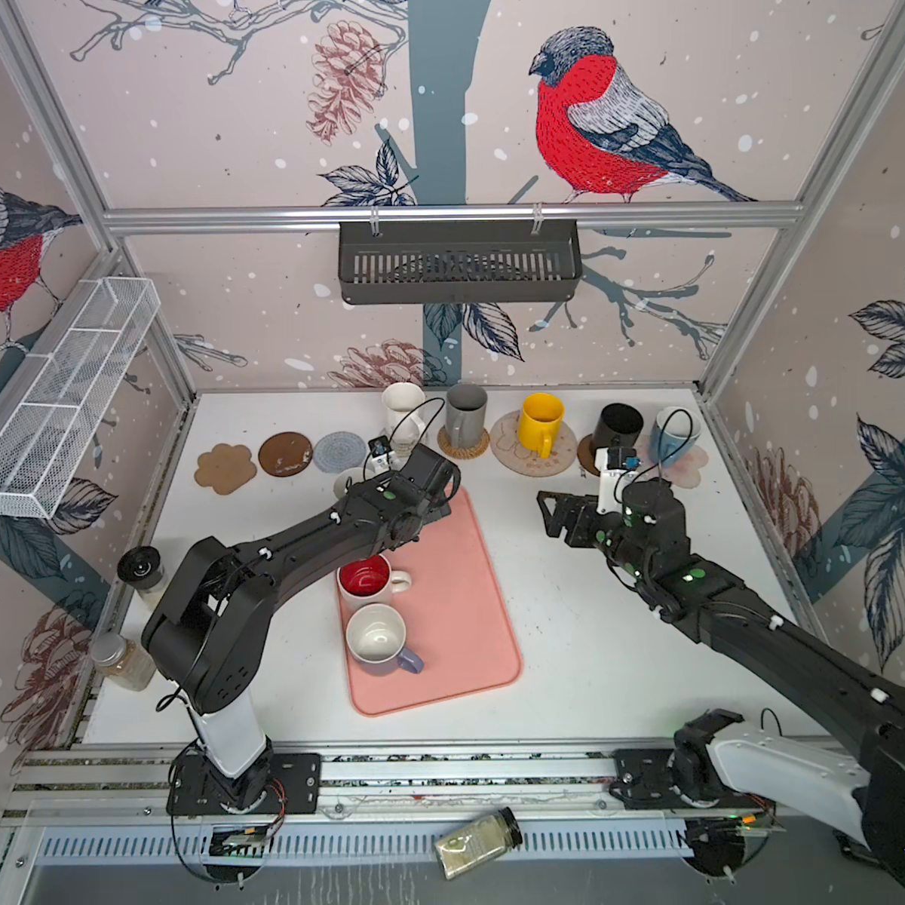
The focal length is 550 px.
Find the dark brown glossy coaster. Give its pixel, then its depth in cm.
(289, 454), 111.2 cm
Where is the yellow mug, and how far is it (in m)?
(540, 424), 1.058 m
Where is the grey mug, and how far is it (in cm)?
(466, 403), 107.7 cm
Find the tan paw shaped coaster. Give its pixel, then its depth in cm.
(224, 467), 110.3 cm
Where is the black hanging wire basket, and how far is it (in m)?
(410, 262), 1.081 m
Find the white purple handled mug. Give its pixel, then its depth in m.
(375, 635), 0.865 m
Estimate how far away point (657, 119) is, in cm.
86.0
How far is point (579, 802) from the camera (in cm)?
73.5
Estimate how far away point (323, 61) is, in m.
0.804
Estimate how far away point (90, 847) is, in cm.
70.6
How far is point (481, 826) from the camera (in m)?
0.678
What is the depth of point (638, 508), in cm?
62.6
